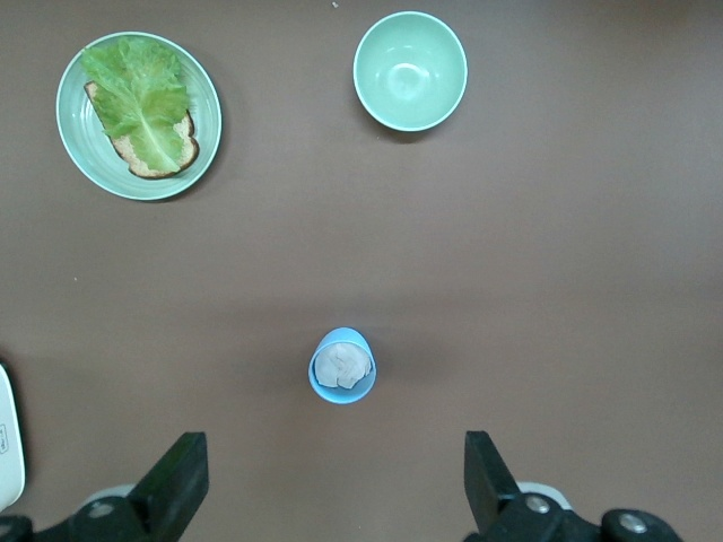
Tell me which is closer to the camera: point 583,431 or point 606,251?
point 606,251

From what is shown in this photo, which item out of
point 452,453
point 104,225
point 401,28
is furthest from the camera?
point 452,453

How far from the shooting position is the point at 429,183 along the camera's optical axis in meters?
0.584

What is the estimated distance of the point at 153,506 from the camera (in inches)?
4.50

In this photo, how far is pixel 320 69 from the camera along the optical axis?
557 millimetres

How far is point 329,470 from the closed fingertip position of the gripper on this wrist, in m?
0.531

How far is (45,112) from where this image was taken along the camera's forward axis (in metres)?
0.555

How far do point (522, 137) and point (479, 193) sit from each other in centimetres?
9.2

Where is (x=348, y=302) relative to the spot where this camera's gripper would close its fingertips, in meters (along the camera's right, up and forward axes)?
(-0.013, 0.026, 0.441)

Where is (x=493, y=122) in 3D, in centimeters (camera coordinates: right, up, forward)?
(16.9, 20.2, 57.5)

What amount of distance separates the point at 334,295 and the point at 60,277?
1.222 feet

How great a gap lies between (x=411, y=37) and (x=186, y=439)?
53.0cm

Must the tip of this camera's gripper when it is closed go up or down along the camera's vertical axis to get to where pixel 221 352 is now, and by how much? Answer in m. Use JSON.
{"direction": "down", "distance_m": 0.045}

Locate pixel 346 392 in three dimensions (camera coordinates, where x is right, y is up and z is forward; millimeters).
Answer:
(-23, -144, 541)

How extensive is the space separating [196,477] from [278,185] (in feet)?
1.572

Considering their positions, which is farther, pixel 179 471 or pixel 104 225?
pixel 104 225

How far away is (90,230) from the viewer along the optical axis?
0.580 metres

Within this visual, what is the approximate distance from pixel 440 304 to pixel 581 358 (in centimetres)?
22.4

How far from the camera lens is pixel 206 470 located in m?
0.148

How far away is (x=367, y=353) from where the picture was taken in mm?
534

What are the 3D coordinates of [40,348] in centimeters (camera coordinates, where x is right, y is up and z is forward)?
(-45.1, -10.0, 60.2)

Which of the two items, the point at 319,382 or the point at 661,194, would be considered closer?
the point at 319,382

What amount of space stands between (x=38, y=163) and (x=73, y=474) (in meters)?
0.442

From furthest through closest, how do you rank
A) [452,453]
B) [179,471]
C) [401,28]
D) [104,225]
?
[452,453] > [104,225] > [401,28] > [179,471]

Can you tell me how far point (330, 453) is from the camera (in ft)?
2.099

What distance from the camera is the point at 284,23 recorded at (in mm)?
547

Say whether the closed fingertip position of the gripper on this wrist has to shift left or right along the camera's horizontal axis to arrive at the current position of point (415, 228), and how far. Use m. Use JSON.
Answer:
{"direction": "right", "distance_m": 0.078}
